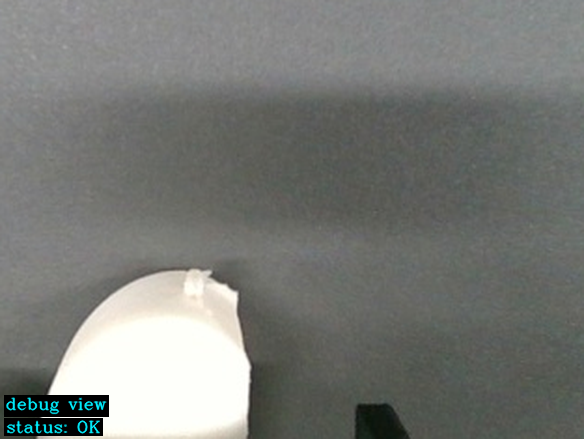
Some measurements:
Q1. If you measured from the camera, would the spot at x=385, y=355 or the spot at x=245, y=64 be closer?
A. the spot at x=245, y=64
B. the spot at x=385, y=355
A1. A

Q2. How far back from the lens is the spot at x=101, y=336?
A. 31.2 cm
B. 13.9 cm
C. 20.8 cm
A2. B

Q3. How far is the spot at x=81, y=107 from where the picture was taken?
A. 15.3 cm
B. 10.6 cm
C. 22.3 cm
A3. A

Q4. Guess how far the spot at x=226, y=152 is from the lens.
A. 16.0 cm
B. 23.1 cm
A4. A

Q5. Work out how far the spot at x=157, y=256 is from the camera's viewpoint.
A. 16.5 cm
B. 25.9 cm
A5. A

